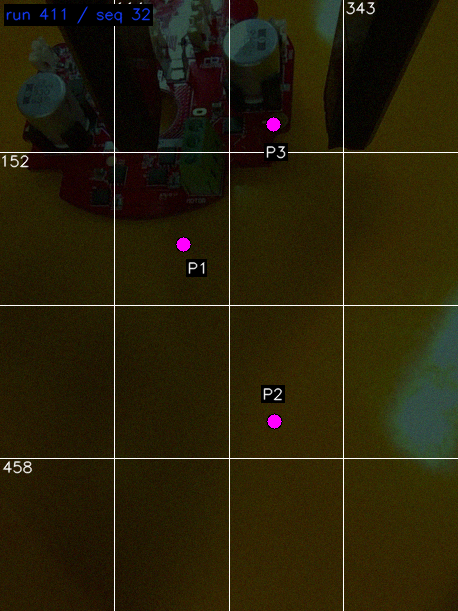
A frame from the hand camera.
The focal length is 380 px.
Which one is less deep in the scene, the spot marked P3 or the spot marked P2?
spot marked P2
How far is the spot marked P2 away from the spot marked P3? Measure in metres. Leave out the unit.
0.087
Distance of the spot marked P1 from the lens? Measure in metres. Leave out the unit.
0.110
